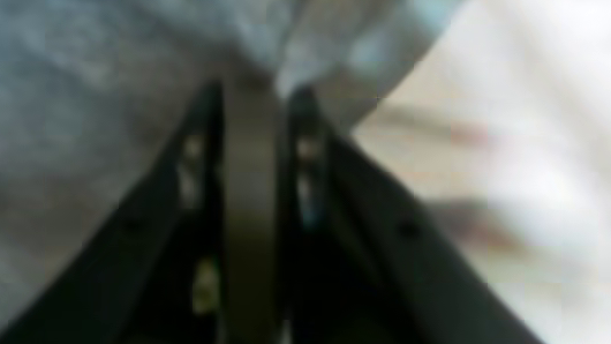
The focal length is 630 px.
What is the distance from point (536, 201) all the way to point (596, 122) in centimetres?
1.8

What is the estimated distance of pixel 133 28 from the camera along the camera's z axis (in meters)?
0.122

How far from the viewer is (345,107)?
120mm

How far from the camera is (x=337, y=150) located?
9.9cm

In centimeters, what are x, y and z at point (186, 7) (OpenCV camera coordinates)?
(-2.3, -3.1, 11.9)

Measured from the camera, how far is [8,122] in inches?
5.12

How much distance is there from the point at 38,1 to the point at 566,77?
0.341ft

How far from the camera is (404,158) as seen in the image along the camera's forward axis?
128mm

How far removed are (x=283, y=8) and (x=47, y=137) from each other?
0.057 metres

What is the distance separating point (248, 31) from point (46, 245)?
2.57 inches

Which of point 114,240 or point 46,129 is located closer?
point 114,240

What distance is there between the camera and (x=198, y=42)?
0.120 metres

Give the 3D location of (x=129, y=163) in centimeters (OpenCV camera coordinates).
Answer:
(-3.7, -0.2, 12.9)

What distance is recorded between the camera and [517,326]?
0.069 metres

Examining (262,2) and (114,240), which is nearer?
(114,240)

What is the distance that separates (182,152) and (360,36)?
4.1 centimetres

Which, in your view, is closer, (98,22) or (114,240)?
(114,240)

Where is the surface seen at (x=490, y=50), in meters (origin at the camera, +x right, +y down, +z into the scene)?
(0.035, -0.023, 0.123)

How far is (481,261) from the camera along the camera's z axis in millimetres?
131

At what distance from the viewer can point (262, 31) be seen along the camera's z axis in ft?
0.382
